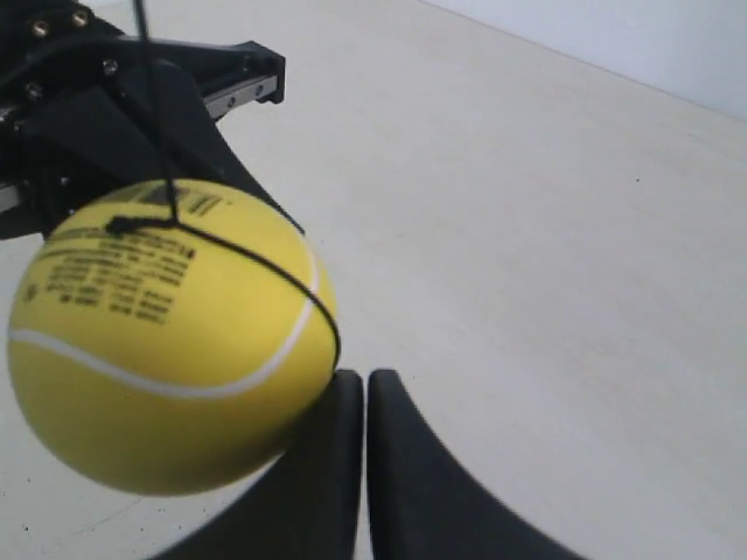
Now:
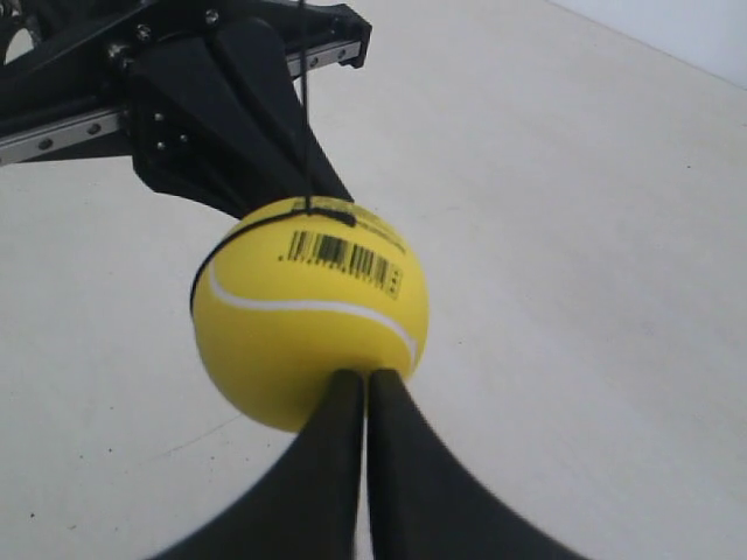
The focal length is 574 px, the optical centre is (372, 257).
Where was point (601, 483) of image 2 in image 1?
[592, 531]
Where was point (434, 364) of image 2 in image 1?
hidden
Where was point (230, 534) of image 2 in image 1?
on the gripper
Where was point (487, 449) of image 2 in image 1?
hidden
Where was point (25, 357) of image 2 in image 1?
out of view
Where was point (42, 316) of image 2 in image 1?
out of view
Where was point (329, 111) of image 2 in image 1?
[287, 151]
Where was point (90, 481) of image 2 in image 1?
out of view
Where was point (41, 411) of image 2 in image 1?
out of view
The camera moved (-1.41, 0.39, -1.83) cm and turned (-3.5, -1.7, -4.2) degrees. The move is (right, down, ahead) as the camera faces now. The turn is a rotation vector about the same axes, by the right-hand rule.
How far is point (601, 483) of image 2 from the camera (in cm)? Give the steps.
Match in image 1: (592, 531)
Lens distortion: small
With the camera's turn undone = (592, 531) rotated by (3.5, 1.7, 4.2) degrees = (586, 507)
Disparity in y = 507 - 483 = 24 px
Pixels from centre = 507 - 257 = 250 px
Depth = (focal length * move down - pixels from centre * move ahead) / disparity = (574 * 0.39 - 250 * (-1.83)) / 24 = (223.86 - (-457.5)) / 24 = 681.36 / 24 = 28.4 cm
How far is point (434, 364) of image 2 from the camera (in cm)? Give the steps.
Match in image 1: hidden, so can't triangulate
Depth by eye ≈ 33.1 cm
